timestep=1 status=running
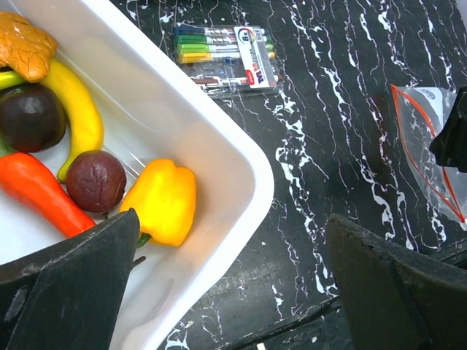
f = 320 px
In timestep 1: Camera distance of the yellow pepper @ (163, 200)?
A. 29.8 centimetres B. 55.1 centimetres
A
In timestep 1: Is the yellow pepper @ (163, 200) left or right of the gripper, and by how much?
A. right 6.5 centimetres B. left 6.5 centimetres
B
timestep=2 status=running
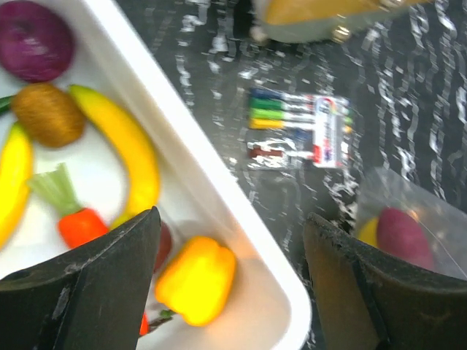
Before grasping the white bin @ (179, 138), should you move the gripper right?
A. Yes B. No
B
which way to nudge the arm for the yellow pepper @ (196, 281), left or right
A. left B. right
A
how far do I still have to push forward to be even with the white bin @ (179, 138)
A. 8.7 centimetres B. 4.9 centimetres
A
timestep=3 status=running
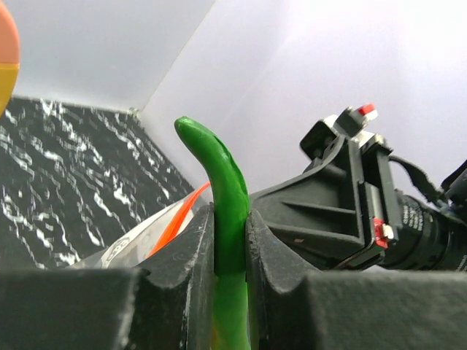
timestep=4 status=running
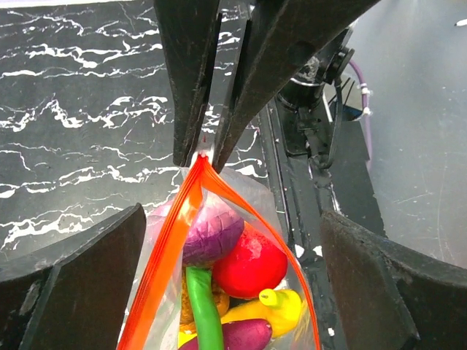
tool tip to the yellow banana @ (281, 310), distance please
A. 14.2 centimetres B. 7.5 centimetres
A
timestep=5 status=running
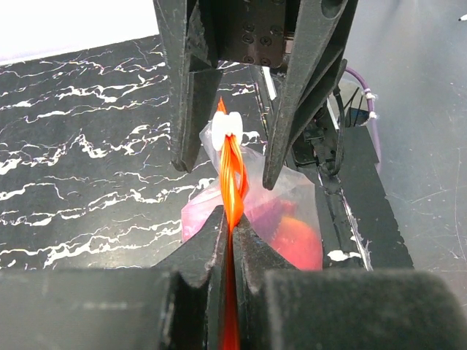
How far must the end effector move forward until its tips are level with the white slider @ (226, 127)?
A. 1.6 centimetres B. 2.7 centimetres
A
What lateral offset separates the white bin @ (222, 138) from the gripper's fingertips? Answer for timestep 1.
left 0.8 centimetres
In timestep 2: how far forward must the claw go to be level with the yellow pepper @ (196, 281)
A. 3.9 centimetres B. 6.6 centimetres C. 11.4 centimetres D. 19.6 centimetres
A
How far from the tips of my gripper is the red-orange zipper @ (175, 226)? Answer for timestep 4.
2.8 centimetres
